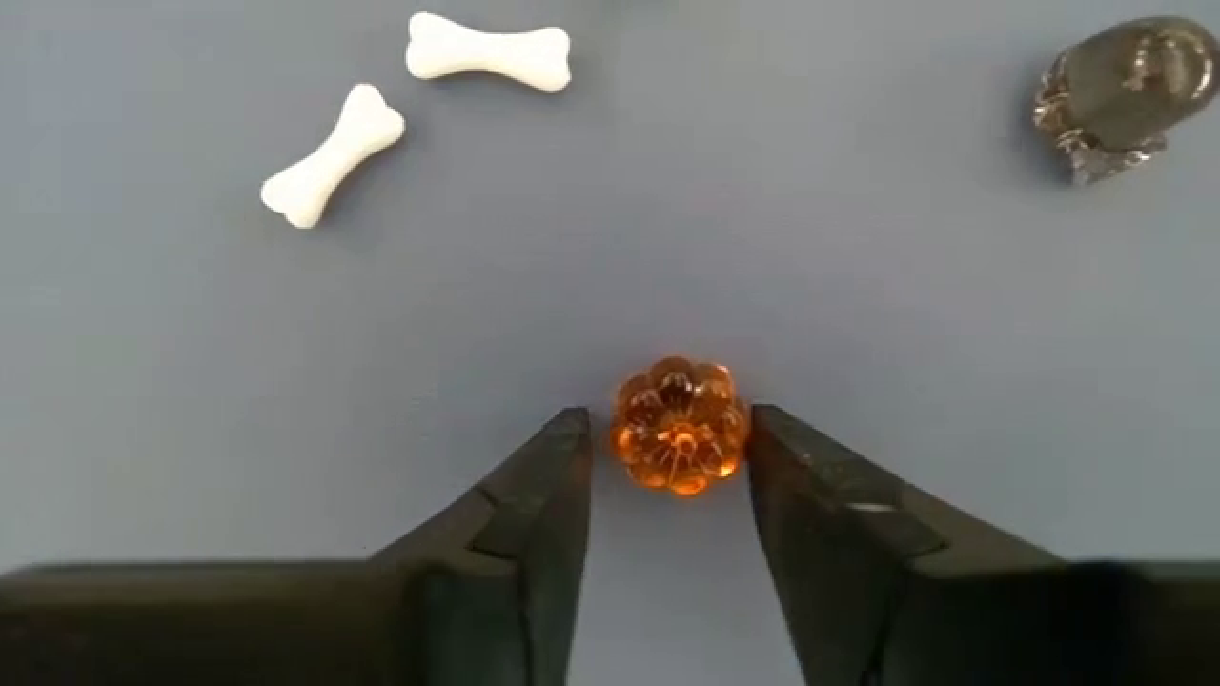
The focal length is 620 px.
- the orange pumpkin grip opening: 2.2 cm.
- range the grey skull at [1118, 86] to the orange pumpkin at [679, 423]: 8.0 cm.
